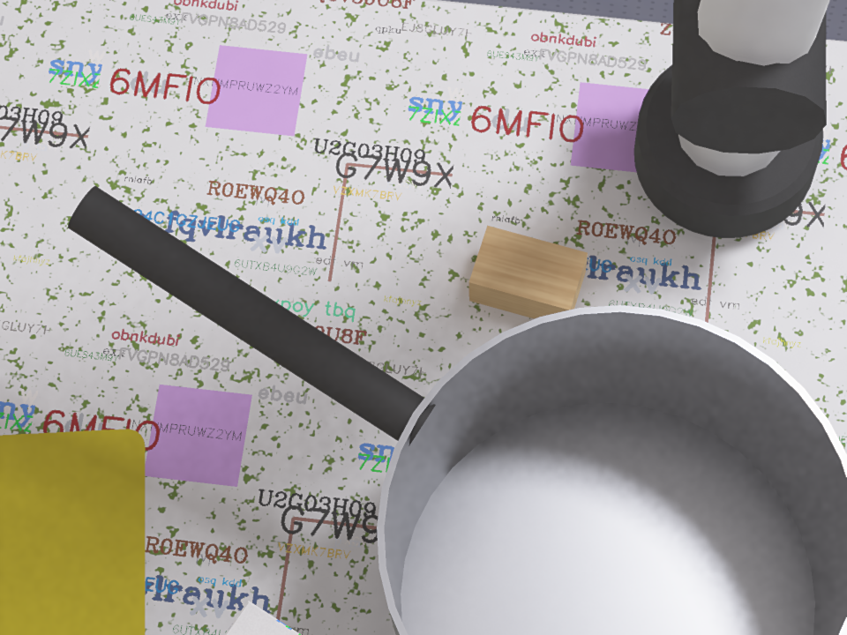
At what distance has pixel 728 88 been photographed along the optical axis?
0.989 metres

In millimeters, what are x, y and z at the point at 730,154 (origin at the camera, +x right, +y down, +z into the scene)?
(142, -75, 1076)

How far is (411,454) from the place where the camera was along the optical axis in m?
0.994

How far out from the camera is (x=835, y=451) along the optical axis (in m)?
0.967

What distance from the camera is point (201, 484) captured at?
1087mm

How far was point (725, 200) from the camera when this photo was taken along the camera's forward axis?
1.094m

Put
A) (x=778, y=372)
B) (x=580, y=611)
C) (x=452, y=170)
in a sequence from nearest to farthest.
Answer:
(x=778, y=372) → (x=580, y=611) → (x=452, y=170)

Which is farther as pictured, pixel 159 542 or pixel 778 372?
pixel 159 542

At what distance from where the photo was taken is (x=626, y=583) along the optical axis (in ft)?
3.481

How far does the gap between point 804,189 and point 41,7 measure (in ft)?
1.290

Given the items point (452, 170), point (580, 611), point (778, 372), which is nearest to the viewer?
point (778, 372)

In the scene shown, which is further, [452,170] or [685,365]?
[452,170]

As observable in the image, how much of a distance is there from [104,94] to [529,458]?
28.4 cm

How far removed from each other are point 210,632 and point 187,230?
20.0cm

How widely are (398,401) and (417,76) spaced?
0.241m

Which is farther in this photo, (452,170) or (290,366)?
(452,170)

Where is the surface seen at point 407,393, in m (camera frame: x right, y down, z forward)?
(-0.007, 0.032, 0.980)

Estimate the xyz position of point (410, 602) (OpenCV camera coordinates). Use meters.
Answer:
(-0.006, 0.130, 1.060)

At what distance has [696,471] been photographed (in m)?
1.079

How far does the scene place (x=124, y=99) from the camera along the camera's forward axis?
1.159 meters

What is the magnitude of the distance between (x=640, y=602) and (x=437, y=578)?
0.306 ft

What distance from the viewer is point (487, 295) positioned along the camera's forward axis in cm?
110.2

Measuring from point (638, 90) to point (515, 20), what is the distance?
7.2 centimetres
